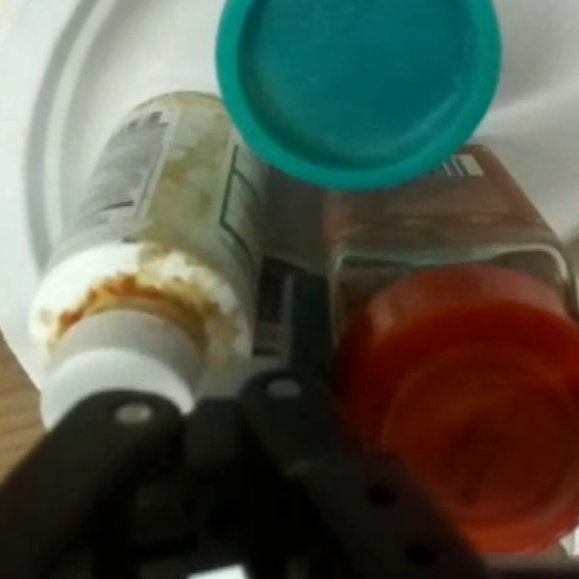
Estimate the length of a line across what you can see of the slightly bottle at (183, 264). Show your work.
Real size ≈ 3.8 cm
Endpoints: (54, 253), (257, 271)
Size in pixels = √((257 − 54)² + (271 − 253)²) = 204 px
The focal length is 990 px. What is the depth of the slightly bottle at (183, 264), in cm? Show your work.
Depth = focal length × real size ÷ size in pixels = 990 × 3.8 ÷ 204 = 18.4 cm
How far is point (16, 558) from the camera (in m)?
0.093
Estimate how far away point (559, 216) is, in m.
0.250
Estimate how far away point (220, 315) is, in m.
0.177
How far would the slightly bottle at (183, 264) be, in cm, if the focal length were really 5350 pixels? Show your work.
Depth = focal length × real size ÷ size in pixels = 5350 × 3.8 ÷ 204 = 99.7 cm
